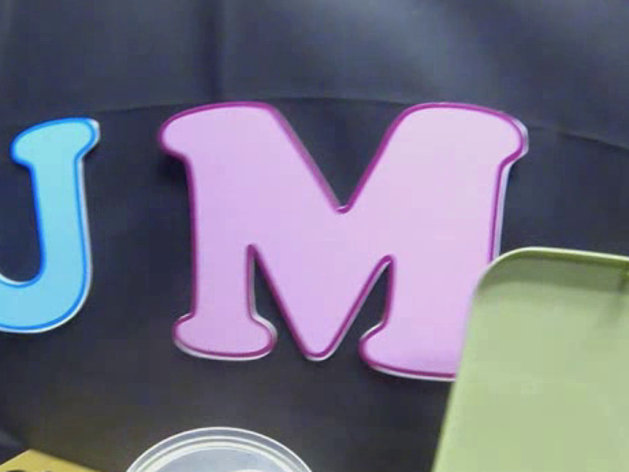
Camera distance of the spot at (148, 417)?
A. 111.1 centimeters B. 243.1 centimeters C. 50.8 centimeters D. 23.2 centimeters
C
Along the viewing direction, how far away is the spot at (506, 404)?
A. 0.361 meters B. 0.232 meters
B
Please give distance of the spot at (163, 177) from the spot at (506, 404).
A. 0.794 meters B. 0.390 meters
B
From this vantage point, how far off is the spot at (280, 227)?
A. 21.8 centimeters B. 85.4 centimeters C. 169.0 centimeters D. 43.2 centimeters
D
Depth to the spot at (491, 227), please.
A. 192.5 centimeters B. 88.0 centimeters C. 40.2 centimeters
C
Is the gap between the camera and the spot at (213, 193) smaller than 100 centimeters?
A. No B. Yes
B
